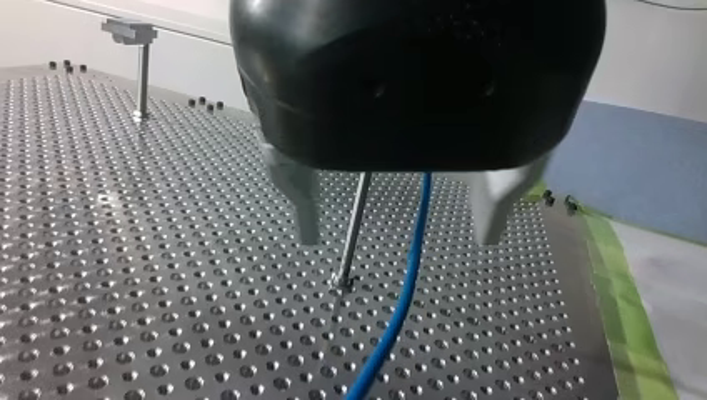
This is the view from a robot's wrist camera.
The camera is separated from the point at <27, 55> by 1.372 metres.
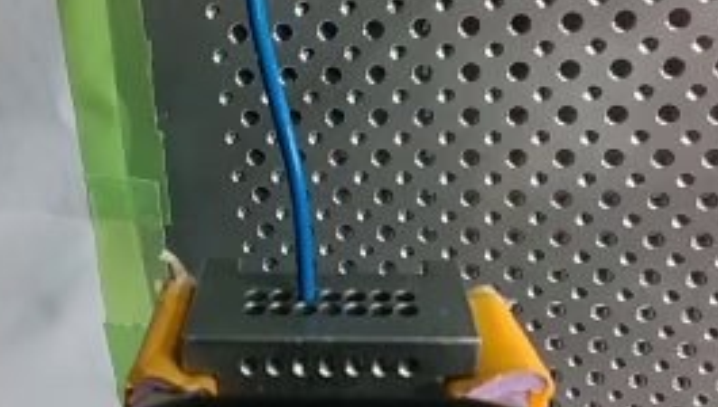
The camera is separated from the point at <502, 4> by 0.334 metres.
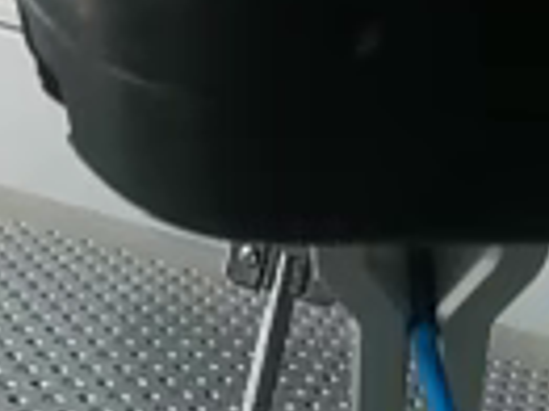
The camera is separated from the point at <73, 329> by 0.567 metres.
